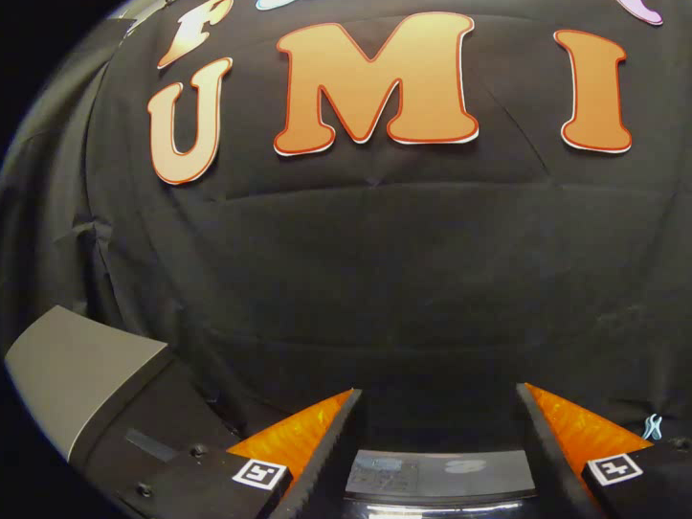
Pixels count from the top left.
how far away is point (239, 121) from the camera in this shot
Use a full sentence.
The distance from the camera to point (239, 121) is 55.6 centimetres.
I need to know: is point (420, 178) nearer the camera than point (198, 370) is? True or false?
True.
Range to the small pale blue clip at (652, 425)? Use a full sentence.
In this image, the depth of the small pale blue clip at (652, 425) is roughly 48.7 centimetres.
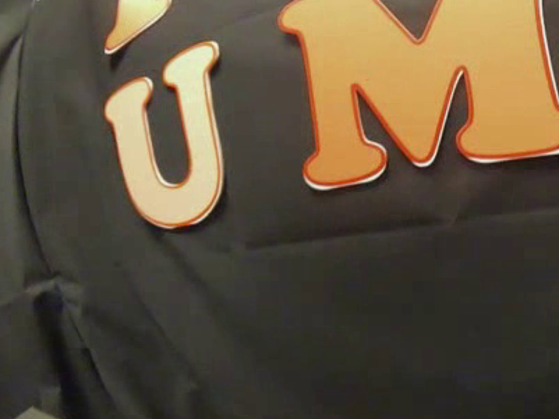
how far away is point (350, 208) from the camera in this shot
Use a full sentence.
The distance from the camera to point (350, 208) is 60.3 centimetres.
I need to know: is the black cloth wall at (503, 305) nearer the camera than point (250, 128) is? True or false?
True.
Range to point (522, 411)? Use a full sentence.
In this image, the depth of point (522, 411) is roughly 51.8 centimetres.
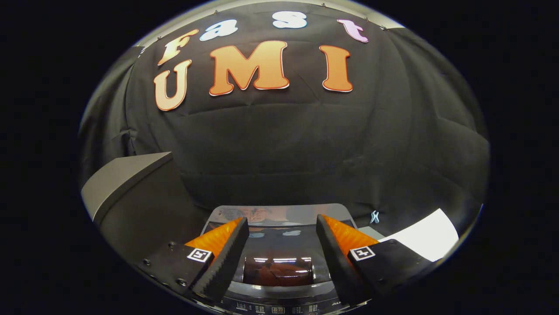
how far away is point (193, 249) from the camera in this shot
Use a full sentence.
The distance from the camera to point (193, 249) is 6.3 centimetres.
I need to know: is point (304, 139) nearer the camera than the small pale clip at (374, 216) is? True or false?
True.
Range to point (331, 175)? Use a full sentence.
In this image, the depth of point (331, 175) is roughly 73.2 centimetres.
